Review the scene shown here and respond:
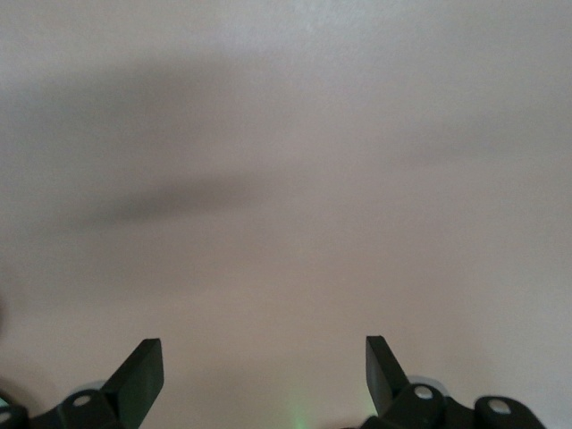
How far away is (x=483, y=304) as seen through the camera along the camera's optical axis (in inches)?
20.71

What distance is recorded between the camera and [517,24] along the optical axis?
0.36 meters

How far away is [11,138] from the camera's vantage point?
13.83 inches

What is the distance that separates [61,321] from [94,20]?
1.217 ft

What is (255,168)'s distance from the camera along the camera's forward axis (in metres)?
0.39

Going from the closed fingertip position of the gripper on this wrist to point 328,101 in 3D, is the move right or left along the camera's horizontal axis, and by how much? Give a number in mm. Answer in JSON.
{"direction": "right", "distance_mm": 54}

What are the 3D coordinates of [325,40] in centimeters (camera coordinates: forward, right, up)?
(34.3, 3.8, 17.5)

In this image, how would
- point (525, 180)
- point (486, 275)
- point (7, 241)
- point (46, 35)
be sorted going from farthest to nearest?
point (486, 275)
point (525, 180)
point (7, 241)
point (46, 35)

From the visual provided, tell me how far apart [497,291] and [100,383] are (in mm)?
607

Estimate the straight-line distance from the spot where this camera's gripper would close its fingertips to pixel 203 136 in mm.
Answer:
266

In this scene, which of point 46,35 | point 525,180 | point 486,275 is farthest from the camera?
point 486,275

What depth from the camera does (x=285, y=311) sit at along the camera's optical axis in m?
0.49

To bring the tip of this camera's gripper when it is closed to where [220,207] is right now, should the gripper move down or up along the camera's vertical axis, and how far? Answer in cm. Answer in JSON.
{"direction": "up", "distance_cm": 6.9}

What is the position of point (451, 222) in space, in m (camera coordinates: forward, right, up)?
(0.454, 0.216, -0.008)

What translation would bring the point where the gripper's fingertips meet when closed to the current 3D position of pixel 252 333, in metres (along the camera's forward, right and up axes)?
(0.336, -0.041, -0.111)

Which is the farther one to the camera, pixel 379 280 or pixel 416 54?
pixel 379 280

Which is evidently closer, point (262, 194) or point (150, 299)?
point (262, 194)

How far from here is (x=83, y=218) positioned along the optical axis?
0.40 meters

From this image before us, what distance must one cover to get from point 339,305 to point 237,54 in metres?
0.35

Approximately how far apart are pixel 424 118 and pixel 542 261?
305 millimetres

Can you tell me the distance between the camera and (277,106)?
366 mm

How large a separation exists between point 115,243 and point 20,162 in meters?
0.13

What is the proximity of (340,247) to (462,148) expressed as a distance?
0.19 meters

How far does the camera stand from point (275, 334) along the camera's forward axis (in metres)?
0.51

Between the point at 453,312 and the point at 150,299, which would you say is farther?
the point at 453,312

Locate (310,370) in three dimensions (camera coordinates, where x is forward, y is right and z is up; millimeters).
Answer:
(547, 36, -245)

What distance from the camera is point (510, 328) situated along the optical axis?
557 mm
